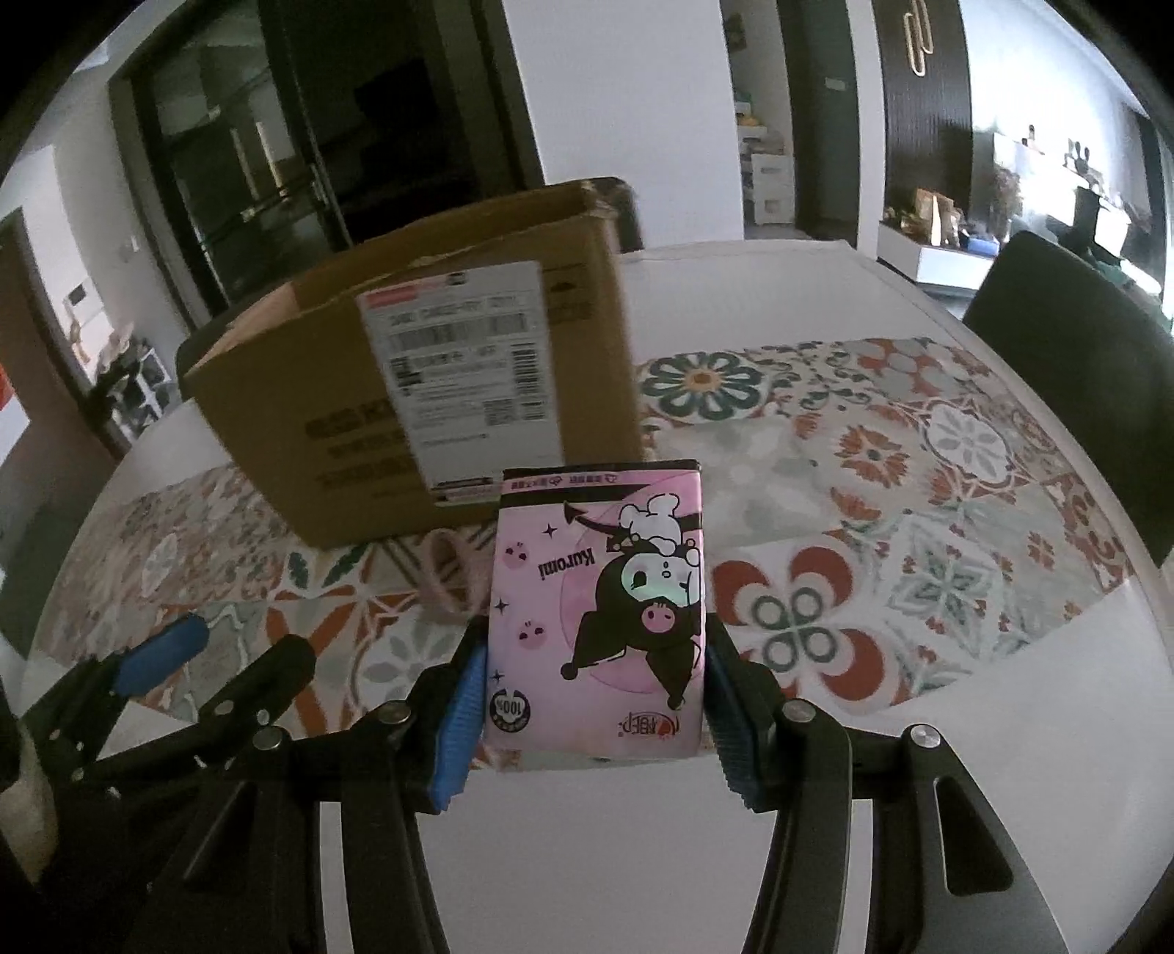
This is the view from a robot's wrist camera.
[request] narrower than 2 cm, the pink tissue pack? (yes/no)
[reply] No
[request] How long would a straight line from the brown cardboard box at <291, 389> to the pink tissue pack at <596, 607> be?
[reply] 18 cm
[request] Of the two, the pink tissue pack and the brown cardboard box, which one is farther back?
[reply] The brown cardboard box
